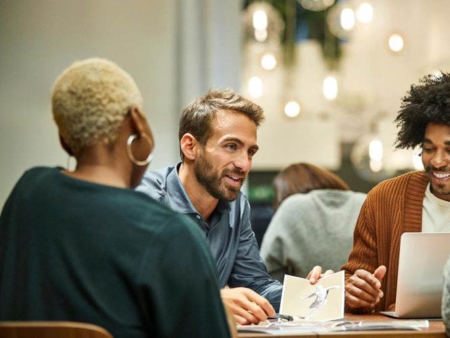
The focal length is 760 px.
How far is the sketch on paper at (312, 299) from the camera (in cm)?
251.0
